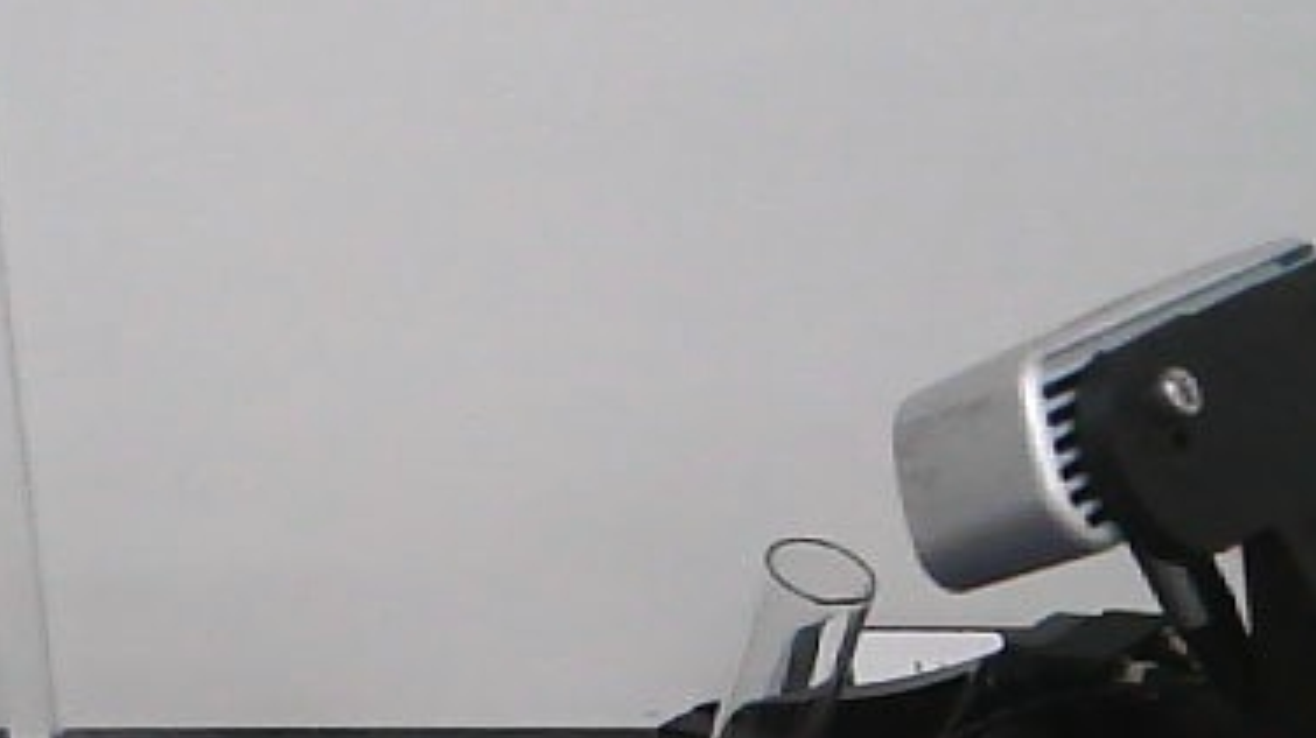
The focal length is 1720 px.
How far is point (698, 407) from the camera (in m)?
0.922
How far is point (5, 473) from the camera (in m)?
0.925
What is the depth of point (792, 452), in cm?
93.6
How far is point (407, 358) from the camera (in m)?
0.917
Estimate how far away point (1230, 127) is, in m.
0.866
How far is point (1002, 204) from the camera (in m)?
0.881
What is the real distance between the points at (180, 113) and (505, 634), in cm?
33.7
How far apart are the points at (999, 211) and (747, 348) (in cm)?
14.4
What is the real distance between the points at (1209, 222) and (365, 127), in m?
0.437
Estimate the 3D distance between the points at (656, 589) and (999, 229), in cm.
26.4
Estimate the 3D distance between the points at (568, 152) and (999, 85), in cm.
21.6
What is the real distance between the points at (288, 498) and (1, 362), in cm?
16.8
